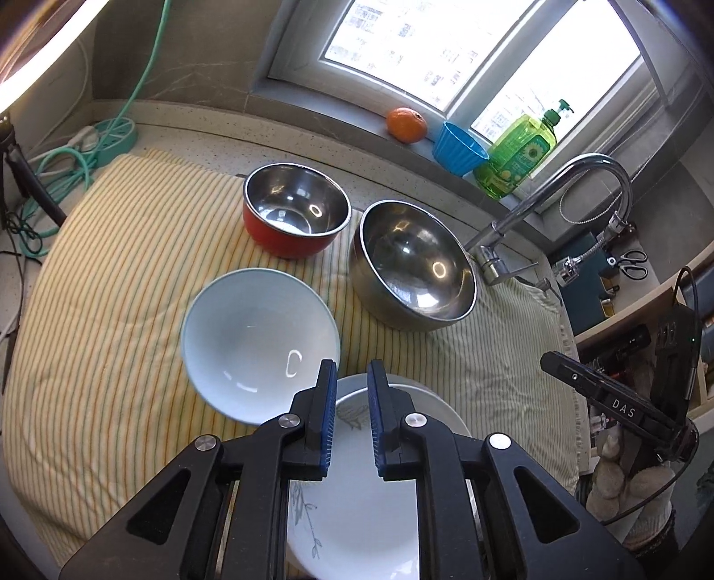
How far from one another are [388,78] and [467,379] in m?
0.560

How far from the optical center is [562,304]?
54.8 centimetres

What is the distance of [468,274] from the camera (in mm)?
290

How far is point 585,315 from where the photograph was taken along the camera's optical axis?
49.8 centimetres

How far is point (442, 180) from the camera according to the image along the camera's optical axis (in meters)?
0.483

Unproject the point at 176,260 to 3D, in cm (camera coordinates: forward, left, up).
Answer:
(22.3, 16.8, 3.5)

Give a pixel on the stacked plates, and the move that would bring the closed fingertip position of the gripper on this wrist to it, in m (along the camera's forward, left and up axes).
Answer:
[357, 513], offset (0.046, -0.005, -0.146)

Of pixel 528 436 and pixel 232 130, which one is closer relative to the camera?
pixel 528 436

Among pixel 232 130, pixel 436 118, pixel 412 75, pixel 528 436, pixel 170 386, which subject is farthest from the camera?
pixel 436 118

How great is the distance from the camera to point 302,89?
1.315 ft

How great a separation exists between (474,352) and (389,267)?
0.165 meters

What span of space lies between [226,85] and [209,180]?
19.5 cm

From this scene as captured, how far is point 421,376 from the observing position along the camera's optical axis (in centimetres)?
28.1

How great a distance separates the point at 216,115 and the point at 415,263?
39.8cm

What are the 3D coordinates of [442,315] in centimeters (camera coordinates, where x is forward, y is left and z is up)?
(27.0, -9.3, -2.0)

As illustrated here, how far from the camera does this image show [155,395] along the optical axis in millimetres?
167

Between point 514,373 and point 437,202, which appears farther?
point 437,202

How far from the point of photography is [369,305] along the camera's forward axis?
25.8 cm
